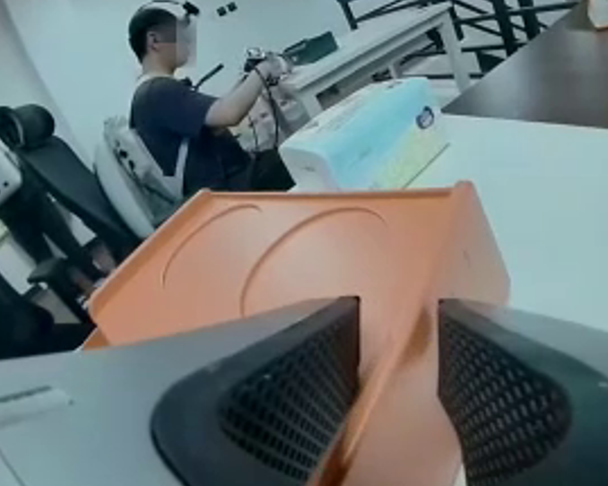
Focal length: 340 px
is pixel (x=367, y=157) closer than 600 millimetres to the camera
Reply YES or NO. YES
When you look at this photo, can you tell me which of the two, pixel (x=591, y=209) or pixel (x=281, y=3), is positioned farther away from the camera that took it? pixel (x=281, y=3)
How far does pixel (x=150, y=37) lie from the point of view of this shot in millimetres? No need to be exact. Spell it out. one thousand twenty-seven millimetres
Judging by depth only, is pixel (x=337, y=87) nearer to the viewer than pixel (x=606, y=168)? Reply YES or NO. NO
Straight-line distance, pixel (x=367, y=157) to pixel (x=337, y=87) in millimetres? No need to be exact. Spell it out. nine hundred eighty-three millimetres
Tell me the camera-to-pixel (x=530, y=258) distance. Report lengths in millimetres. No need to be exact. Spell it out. one hundred eighty millimetres
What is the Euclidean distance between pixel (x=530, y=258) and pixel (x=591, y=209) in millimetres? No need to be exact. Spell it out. fifty-six millimetres
